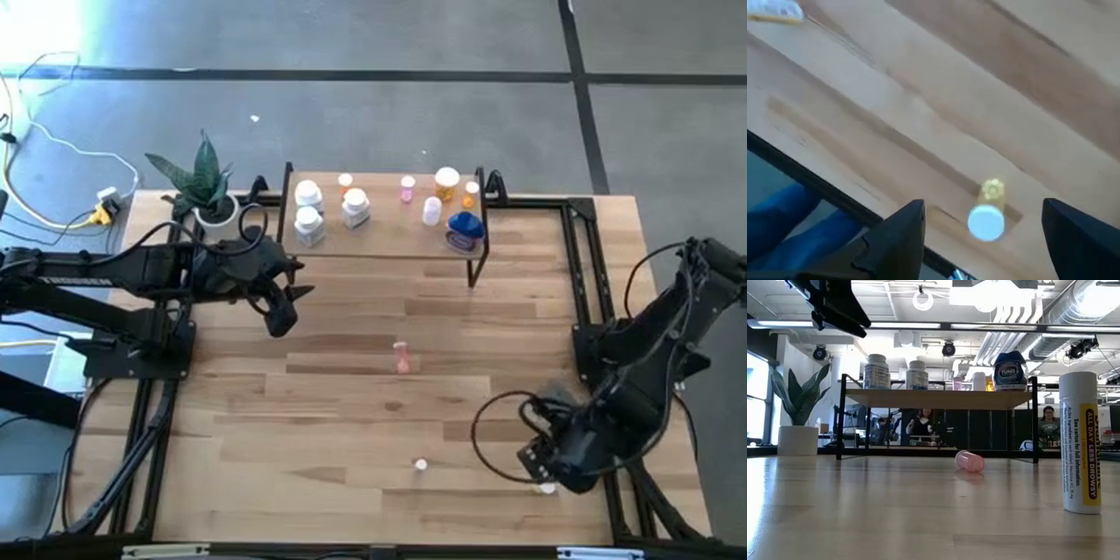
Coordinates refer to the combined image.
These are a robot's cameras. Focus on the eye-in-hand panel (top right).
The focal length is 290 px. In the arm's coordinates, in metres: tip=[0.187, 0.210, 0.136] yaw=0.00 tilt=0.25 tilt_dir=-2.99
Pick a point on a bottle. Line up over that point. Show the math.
Bottle: pixel (986, 217)
Spot straight below the gripper: (1017, 116)
Gap right in the image ≈ -0.014 m
Gap up in the image ≈ -0.062 m
Image right, in the arm's axes = (cos(yaw), sin(yaw)) = (cos(0.00), sin(0.00)) = (1.000, 0.000)
Image up, in the arm's axes = (-sin(yaw), cos(yaw)) = (0.000, 1.000)
Move = gap right × image right + gap up × image up = -0.014 × (1.000, 0.000) + (-0.062) × (0.000, 1.000) = (-0.014, -0.062) m
Goal = tip + move = (0.187, 0.210) + (-0.014, -0.062) = (0.173, 0.148) m
Distance to move = √((-0.014)² + (-0.062)²) = 0.064 m
Lined up before moving (within 0.02 m)? 0.064 ≥ 0.02, so no
